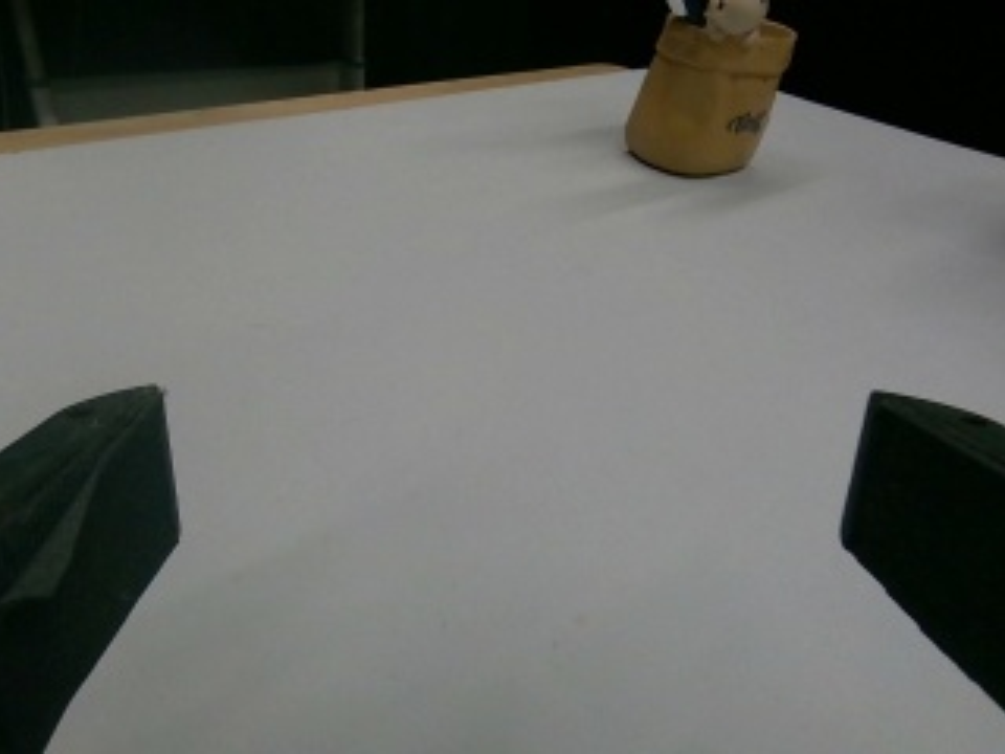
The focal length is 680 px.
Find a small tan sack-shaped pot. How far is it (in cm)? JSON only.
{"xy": [708, 108], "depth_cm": 38.2}
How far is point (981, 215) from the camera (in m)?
0.405
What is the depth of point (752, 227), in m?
0.361
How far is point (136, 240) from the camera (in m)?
0.290
